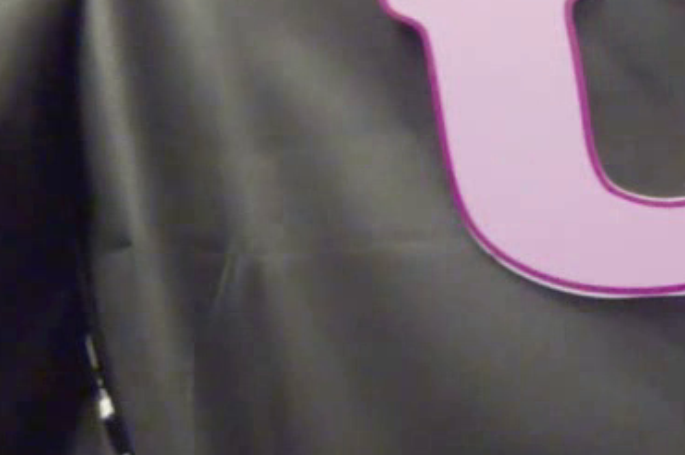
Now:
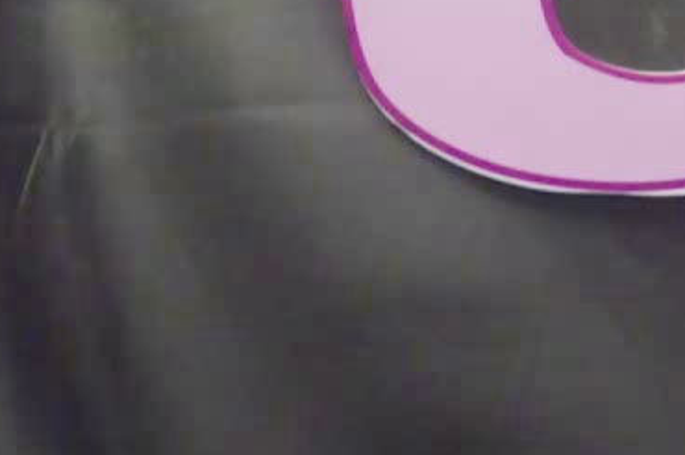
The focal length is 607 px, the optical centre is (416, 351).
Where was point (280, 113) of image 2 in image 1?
[403, 247]
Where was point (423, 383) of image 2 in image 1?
[518, 449]
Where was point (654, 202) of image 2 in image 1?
[684, 299]
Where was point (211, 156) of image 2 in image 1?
[354, 279]
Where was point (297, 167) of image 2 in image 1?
[418, 287]
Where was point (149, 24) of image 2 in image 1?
[300, 178]
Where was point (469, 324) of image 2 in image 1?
[552, 402]
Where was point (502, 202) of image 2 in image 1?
[571, 308]
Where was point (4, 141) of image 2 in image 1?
[197, 263]
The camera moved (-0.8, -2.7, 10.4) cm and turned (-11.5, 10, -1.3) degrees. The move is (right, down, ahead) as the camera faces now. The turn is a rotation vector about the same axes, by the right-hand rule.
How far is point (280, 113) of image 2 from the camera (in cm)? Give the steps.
Same point in image 1: (403, 247)
Lens distortion: too large to triangulate
Estimated depth ≈ 28.0 cm
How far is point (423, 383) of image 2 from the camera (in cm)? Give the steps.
Same point in image 1: (518, 449)
Lens distortion: too large to triangulate
Estimated depth ≈ 34.8 cm
